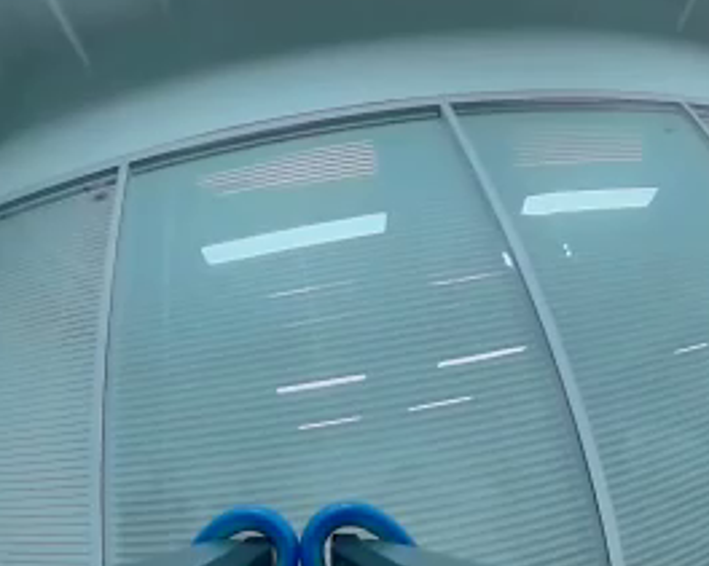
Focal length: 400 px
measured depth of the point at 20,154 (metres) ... 1.31
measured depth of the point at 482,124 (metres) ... 1.31
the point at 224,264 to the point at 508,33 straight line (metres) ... 1.56
